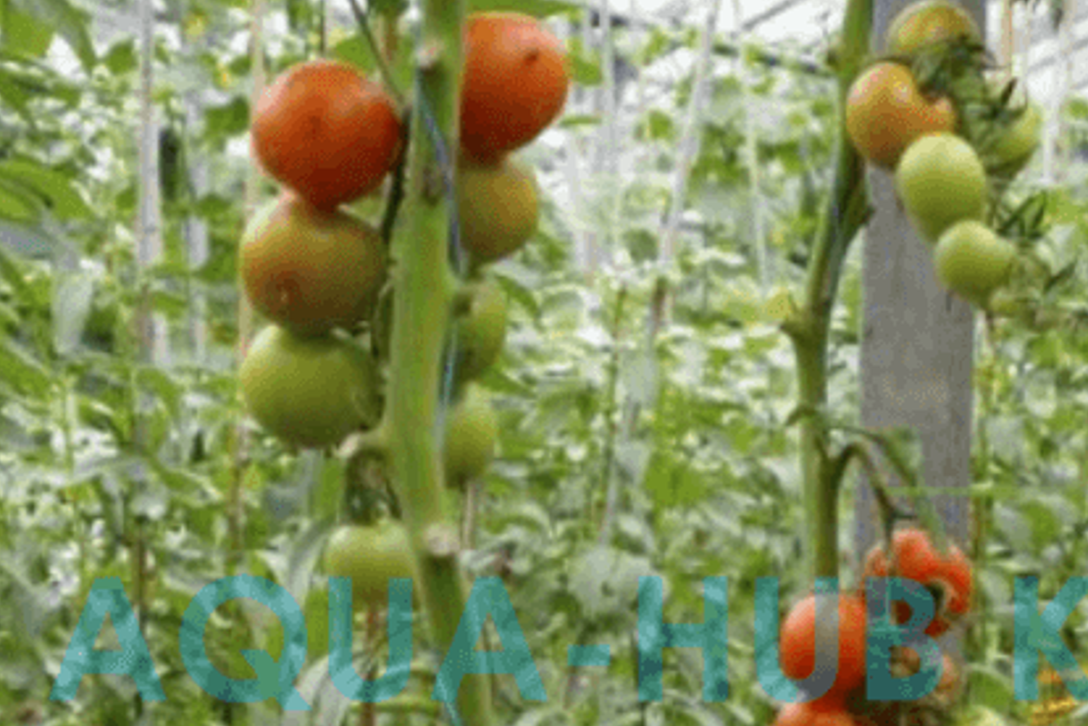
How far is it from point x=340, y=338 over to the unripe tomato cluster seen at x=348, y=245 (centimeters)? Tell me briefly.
Between point x=340, y=338 and the unripe tomato cluster seen at x=348, y=245, the distance is 5.2 cm.
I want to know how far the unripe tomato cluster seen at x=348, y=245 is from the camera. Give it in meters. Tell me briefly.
The depth of the unripe tomato cluster seen at x=348, y=245 is 1.393 m.
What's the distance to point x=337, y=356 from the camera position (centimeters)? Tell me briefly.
From the lens, point x=337, y=356 is about 142.0 cm away.
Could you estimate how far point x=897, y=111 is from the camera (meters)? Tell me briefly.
Seen from the camera, point x=897, y=111 lies at a depth of 1.892 m.
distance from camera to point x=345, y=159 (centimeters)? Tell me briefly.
Point x=345, y=159 appears at a camera distance of 137.1 cm.
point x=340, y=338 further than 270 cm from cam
No.
